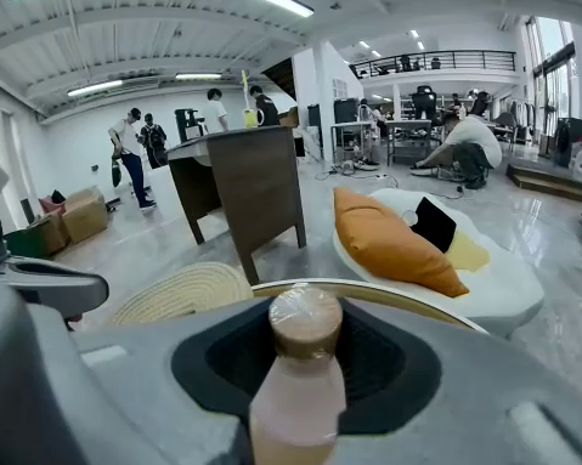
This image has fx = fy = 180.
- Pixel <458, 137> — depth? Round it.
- around 1.4 m
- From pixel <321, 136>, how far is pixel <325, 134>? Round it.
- around 0.2 m
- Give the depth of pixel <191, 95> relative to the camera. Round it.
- around 4.1 m
